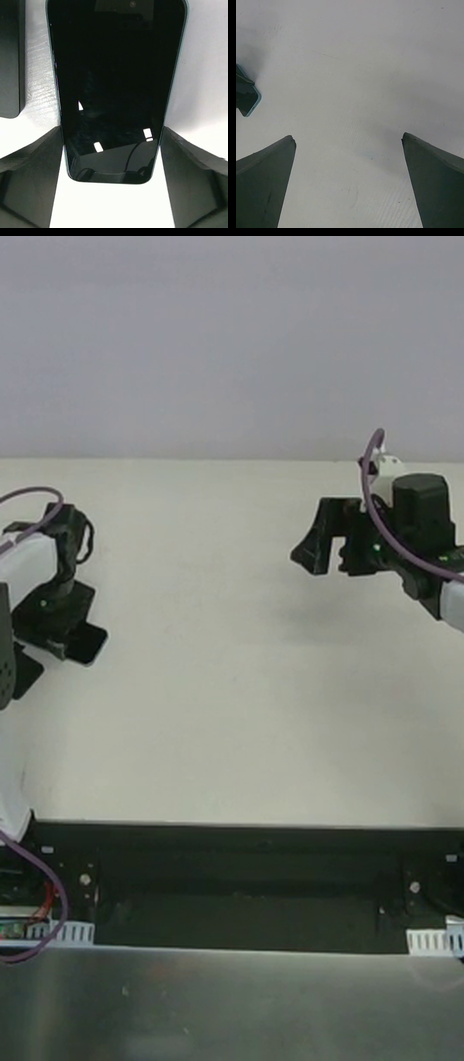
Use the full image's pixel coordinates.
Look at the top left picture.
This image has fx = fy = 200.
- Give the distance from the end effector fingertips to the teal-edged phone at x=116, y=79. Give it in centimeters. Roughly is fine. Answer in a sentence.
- The gap from the gripper tips to the teal-edged phone at x=116, y=79 is around 5 cm.
